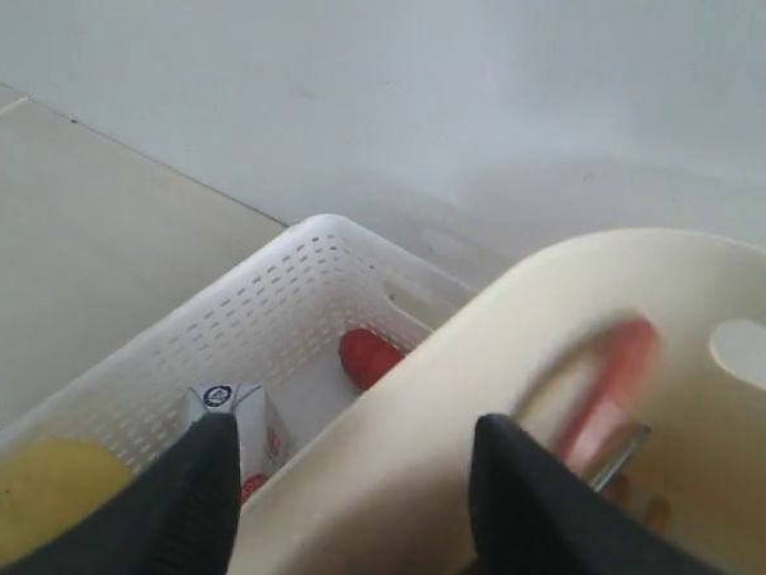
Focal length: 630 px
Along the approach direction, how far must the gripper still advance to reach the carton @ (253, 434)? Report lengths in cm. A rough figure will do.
16
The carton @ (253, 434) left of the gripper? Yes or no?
yes
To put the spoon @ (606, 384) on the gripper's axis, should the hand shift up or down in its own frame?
down
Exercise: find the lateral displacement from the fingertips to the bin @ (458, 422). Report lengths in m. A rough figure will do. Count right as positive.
0.04
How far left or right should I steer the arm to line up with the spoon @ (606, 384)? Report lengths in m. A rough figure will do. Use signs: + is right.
0.10
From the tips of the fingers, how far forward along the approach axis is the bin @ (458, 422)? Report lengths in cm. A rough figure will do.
8
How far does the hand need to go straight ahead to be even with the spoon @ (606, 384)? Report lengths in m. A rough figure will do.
0.11
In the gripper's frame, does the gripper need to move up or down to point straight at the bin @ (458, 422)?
down
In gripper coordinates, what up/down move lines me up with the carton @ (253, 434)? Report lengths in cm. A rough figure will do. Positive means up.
-10
